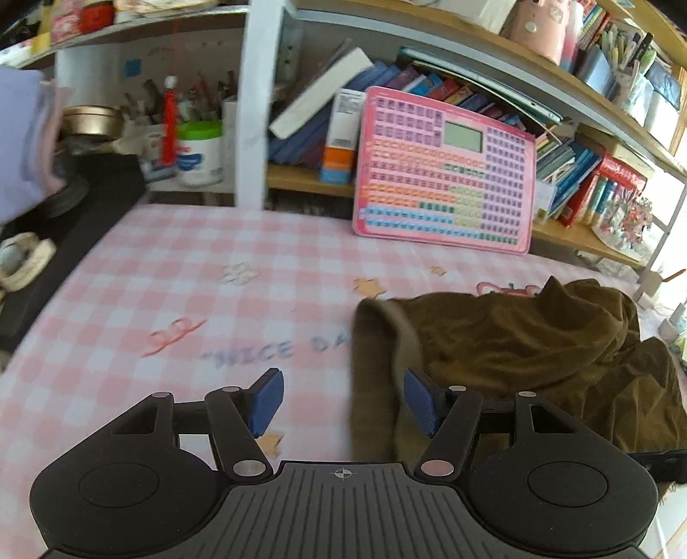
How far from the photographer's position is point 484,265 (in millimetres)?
428

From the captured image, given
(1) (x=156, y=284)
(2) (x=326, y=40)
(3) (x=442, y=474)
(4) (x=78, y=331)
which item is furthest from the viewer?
(2) (x=326, y=40)

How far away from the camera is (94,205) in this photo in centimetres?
30.9

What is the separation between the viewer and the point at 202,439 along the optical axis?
0.185 meters

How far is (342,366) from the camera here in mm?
257

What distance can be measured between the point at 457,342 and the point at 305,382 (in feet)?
0.449

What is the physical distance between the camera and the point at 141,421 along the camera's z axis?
7.6 centimetres

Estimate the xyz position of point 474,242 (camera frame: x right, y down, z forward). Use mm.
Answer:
(197, -82, 453)

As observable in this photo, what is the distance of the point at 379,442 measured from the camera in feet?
0.677

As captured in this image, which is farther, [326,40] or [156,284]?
[326,40]

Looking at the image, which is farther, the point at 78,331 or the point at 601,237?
the point at 601,237

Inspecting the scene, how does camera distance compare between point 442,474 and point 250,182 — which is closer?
point 442,474

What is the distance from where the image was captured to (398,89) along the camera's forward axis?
406mm

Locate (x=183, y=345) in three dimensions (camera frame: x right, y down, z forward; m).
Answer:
(-0.133, 0.040, 0.241)

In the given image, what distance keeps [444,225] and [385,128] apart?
0.159m

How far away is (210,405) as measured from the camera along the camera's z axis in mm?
86

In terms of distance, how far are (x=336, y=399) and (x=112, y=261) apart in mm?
298

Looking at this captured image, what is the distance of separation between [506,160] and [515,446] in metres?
0.497

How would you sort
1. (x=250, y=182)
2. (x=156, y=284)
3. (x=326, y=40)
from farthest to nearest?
(x=326, y=40)
(x=250, y=182)
(x=156, y=284)

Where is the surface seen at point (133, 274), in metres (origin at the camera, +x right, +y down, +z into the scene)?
(-0.227, -0.024, 0.292)

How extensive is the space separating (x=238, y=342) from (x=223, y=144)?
0.347m

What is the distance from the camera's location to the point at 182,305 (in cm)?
27.5

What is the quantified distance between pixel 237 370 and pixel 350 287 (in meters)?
0.150
